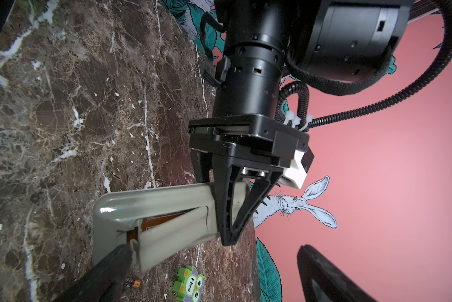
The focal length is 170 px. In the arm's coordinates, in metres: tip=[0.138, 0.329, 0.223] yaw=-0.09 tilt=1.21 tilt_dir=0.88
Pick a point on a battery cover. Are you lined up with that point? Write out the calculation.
Battery cover: at (173, 236)
Where the gripper would land, going straight down: (162, 251)
Error right in the picture ≈ 0.005 m
Error up in the picture ≈ 0.010 m
Picture right, in the arm's axes = (cos(yaw), sin(yaw)) = (cos(-0.09), sin(-0.09)) = (0.996, -0.090)
Picture up, in the arm's axes = (-sin(yaw), cos(yaw)) = (0.090, 0.996)
Move = error right × picture right + error up × picture up = 0.005 × (0.996, -0.090) + 0.010 × (0.090, 0.996) = (0.006, 0.010) m
Target = tip + move = (0.138, 0.329) + (0.006, 0.010) = (0.144, 0.339) m
Distance to move = √(0.006² + 0.010²) = 0.012 m
Lined up (within 0.02 m)? 0.012 < 0.02, so yes
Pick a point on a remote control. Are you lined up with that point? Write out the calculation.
Remote control: at (157, 207)
Where the gripper would land, going straight down: (162, 251)
Error right in the picture ≈ -0.010 m
Error up in the picture ≈ 0.026 m
Picture right, in the arm's axes = (cos(yaw), sin(yaw)) = (cos(-0.09), sin(-0.09)) = (0.996, -0.090)
Picture up, in the arm's axes = (-sin(yaw), cos(yaw)) = (0.090, 0.996)
Move = error right × picture right + error up × picture up = -0.010 × (0.996, -0.090) + 0.026 × (0.090, 0.996) = (-0.008, 0.027) m
Target = tip + move = (0.138, 0.329) + (-0.008, 0.027) = (0.130, 0.356) m
Distance to move = √((-0.008)² + 0.027²) = 0.028 m
Lined up (within 0.02 m)? 0.028 ≥ 0.02, so no
